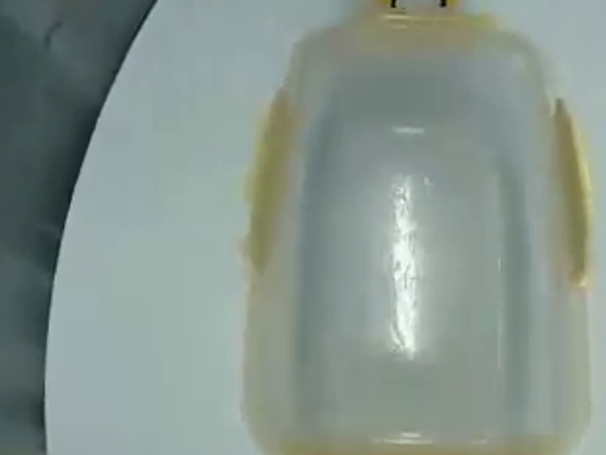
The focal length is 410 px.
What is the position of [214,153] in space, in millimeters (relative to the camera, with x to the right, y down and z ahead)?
(-56, -46, 250)

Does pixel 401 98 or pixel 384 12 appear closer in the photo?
pixel 401 98

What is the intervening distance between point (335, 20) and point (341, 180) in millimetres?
150

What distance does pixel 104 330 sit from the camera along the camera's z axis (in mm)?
227

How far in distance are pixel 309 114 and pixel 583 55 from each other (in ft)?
0.625

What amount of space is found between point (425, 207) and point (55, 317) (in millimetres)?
243

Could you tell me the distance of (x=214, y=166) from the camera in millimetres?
246

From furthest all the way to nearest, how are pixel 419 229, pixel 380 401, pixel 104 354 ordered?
pixel 104 354 > pixel 419 229 > pixel 380 401

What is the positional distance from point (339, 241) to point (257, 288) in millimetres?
51

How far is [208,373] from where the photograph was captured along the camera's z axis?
0.201m

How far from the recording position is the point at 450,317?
0.151 meters

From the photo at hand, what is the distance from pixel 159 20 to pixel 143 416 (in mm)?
318

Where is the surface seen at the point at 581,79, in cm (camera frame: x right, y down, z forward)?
(17.2, -10.4, 21.2)

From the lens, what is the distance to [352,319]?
161 millimetres

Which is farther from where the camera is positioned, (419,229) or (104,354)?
(104,354)

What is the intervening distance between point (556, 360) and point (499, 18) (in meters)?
0.235

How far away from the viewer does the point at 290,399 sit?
15.7 centimetres

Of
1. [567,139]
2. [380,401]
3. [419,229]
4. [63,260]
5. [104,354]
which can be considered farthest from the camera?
[63,260]

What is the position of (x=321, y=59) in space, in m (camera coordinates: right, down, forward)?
(0.007, -0.106, 0.247)

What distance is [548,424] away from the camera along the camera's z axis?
12.8cm

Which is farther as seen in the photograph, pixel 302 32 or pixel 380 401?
pixel 302 32

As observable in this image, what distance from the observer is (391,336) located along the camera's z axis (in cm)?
15.4

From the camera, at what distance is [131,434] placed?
0.200 meters
